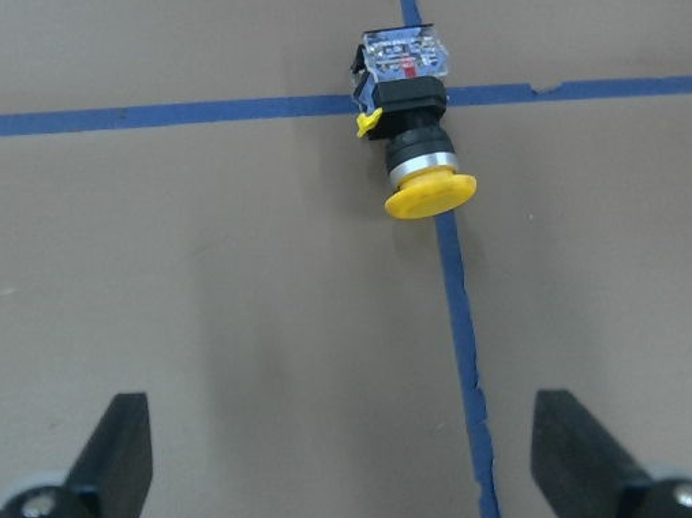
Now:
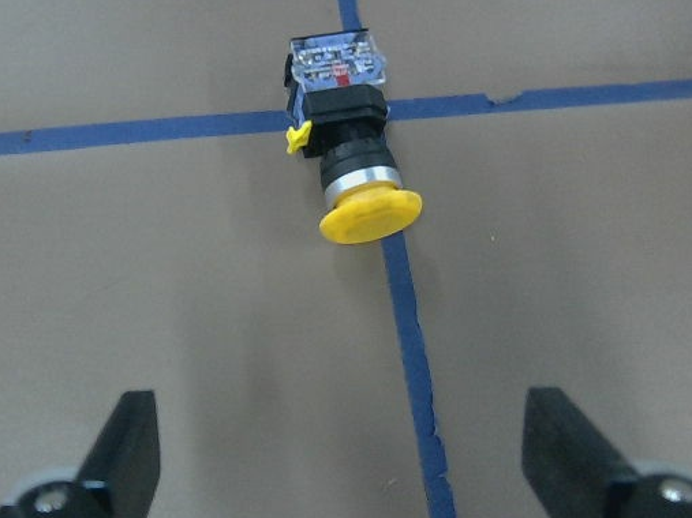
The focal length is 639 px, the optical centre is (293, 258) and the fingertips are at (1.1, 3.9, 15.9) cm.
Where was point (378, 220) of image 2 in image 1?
[438, 200]
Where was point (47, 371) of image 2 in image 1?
[147, 325]
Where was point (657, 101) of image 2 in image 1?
[681, 94]
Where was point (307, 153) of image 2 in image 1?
[372, 135]
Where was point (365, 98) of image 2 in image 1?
[429, 89]
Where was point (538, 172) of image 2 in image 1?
[573, 157]
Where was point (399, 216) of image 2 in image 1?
[456, 196]
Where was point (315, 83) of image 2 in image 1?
[386, 74]
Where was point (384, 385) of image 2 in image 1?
[435, 344]
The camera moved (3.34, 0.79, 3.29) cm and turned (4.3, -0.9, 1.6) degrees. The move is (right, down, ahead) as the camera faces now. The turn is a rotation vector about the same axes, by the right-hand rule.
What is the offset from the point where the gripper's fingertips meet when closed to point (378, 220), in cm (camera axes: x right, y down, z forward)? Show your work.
Match in image 1: (438, 200)
Lens distortion: small
Without the rotation = (438, 200) rotated by (-4.3, 0.9, -1.6) degrees = (447, 244)
Parallax in x = 447 - 378 = 69 px
Pixels from centre = 447 - 293 = 154 px
Depth = (focal length * move right - pixels from centre * move ahead) / parallax = (639 * 3.34 - 154 * 3.29) / 69 = (2134.26 - 506.66) / 69 = 1627.6 / 69 = 23.6 cm
Right of the camera = (x - centre x) * depth / focal length = (378 - 293) * 23.6 / 639 = 3.1 cm
Down from the camera = (y - centre y) * depth / focal length = (220 - 258) * 23.6 / 639 = -1.4 cm
From the fingertips = (right, down, depth) - fingertips = (3.1, -1.4, 23.6) - (1.1, 3.9, 15.9) = (2.0, -5.3, 7.7) cm
Between the fingers? no
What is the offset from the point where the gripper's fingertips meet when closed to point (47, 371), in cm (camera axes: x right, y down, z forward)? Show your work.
Match in image 1: (147, 325)
Lens distortion: small
Without the rotation = (147, 325) rotated by (-4.3, 0.9, -1.6) degrees = (159, 378)
Parallax in x = 159 - 47 = 112 px
Pixels from centre = 159 - 293 = -134 px
Depth = (focal length * move right - pixels from centre * move ahead) / parallax = (639 * 3.34 - (-134) * 3.29) / 112 = (2134.26 - (-440.86)) / 112 = 2575.12 / 112 = 23.0 cm
Right of the camera = (x - centre x) * depth / focal length = (47 - 293) * 23.0 / 639 = -8.9 cm
Down from the camera = (y - centre y) * depth / focal length = (371 - 258) * 23.0 / 639 = 4.1 cm
From the fingertips = (right, down, depth) - fingertips = (-8.9, 4.1, 23.0) - (1.1, 3.9, 15.9) = (-10.0, 0.2, 7.1) cm
Between the fingers? no
